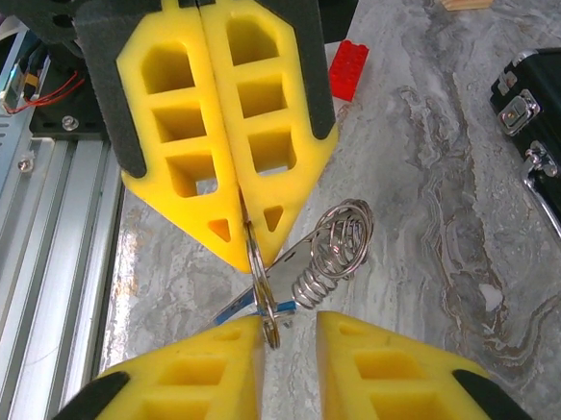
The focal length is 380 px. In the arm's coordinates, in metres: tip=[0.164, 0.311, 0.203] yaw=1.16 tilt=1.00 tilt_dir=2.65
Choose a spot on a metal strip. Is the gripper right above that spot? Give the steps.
Metal strip: pixel (45, 361)
Going straight down, the gripper lands at: (259, 387)
Offset right in the image ≈ -0.142 m
Offset up in the image ≈ 0.016 m
Image right, in the arm's axes = (cos(yaw), sin(yaw)) = (cos(1.16), sin(1.16)) = (0.399, 0.917)
Image up, in the arm's axes = (-sin(yaw), cos(yaw)) = (-0.917, 0.399)
Move = offset right × image right + offset up × image up = -0.142 × (0.399, 0.917) + 0.016 × (-0.917, 0.399) = (-0.071, -0.124) m
Goal = tip + move = (0.164, 0.311) + (-0.071, -0.124) = (0.093, 0.187) m
Distance to move = √((-0.071)² + (-0.124)²) = 0.143 m
Lined up (within 0.02 m)? 0.143 ≥ 0.02, so no
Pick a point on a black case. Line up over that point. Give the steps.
Black case: pixel (543, 92)
Going straight down, the gripper lands at: (259, 387)
Offset right in the image ≈ 0.240 m
Offset up in the image ≈ 0.221 m
Image right, in the arm's axes = (cos(yaw), sin(yaw)) = (cos(1.16), sin(1.16)) = (0.399, 0.917)
Image up, in the arm's axes = (-sin(yaw), cos(yaw)) = (-0.917, 0.399)
Move = offset right × image right + offset up × image up = 0.240 × (0.399, 0.917) + 0.221 × (-0.917, 0.399) = (-0.107, 0.308) m
Goal = tip + move = (0.164, 0.311) + (-0.107, 0.308) = (0.057, 0.619) m
Distance to move = √((-0.107)² + 0.308²) = 0.326 m
Already lined up (within 0.02 m)? 0.326 ≥ 0.02, so no
